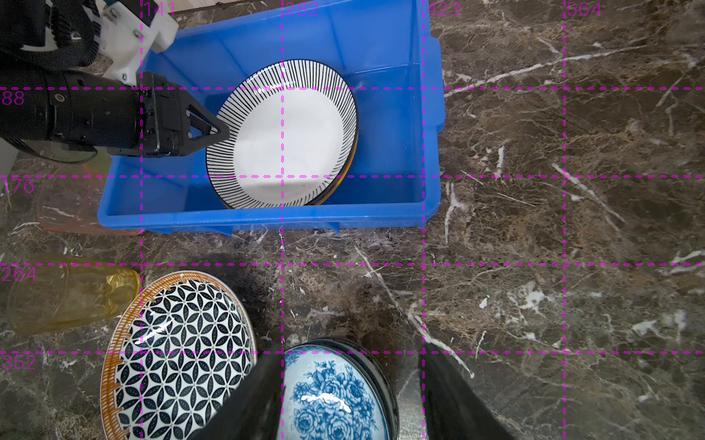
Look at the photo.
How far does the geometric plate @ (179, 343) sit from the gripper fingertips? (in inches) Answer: 12.9
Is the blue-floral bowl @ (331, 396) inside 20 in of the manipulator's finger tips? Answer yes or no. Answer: Yes
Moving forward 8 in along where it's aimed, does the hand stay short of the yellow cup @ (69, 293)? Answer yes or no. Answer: No
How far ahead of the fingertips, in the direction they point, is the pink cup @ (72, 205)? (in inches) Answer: 8.4
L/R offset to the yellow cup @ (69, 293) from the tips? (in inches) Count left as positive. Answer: +12.1
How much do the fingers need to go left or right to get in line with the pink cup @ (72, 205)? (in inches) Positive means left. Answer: +13.1
